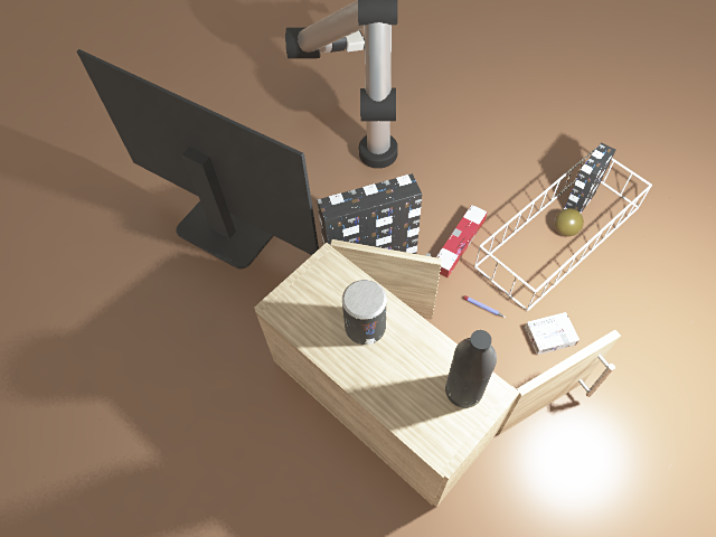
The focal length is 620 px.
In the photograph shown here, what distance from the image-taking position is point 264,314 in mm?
1136

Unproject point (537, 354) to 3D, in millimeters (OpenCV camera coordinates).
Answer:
(383, 183, 1324)

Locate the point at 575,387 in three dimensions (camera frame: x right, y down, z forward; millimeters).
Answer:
(451, 247, 1284)

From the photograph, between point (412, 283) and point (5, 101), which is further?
point (5, 101)

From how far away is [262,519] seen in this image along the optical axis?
1.174m

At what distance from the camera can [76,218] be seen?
155.5 centimetres

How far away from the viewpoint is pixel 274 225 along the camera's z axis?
53.67 inches

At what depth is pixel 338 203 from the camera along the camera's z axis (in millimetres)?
1210

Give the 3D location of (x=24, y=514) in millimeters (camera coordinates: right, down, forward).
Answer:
(-640, 471, 1193)

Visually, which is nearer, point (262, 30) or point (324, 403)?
point (324, 403)

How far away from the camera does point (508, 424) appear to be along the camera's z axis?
1200mm

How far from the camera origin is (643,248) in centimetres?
145.9

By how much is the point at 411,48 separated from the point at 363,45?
0.243m

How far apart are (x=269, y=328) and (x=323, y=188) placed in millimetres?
536

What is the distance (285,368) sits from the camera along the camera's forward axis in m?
1.302

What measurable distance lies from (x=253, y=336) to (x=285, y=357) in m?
0.175

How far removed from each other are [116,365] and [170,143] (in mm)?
492

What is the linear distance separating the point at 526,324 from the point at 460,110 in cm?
67.0

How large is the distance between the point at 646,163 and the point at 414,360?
36.44 inches

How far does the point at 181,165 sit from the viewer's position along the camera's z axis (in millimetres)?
1386
